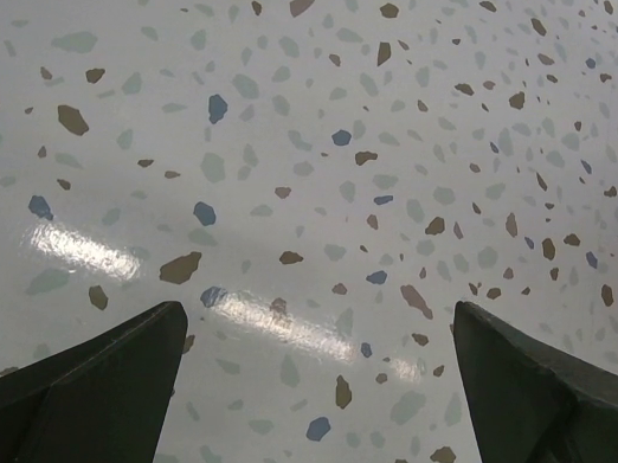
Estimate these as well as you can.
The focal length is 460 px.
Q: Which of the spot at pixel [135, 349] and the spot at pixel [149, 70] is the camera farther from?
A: The spot at pixel [149, 70] is more distant.
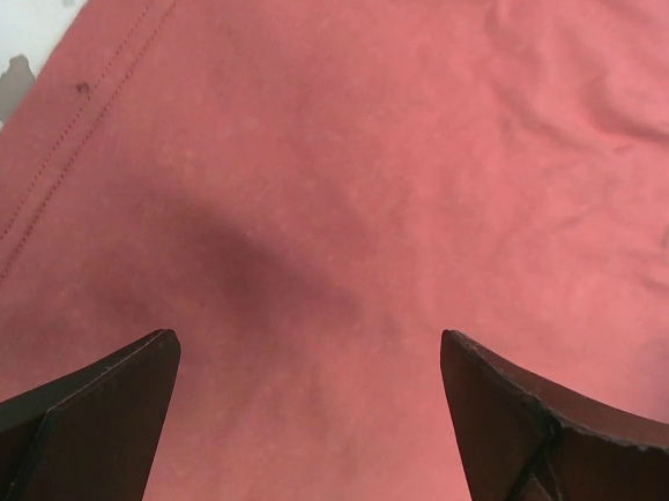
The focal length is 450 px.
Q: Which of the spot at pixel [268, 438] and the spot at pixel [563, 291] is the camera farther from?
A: The spot at pixel [563, 291] is more distant.
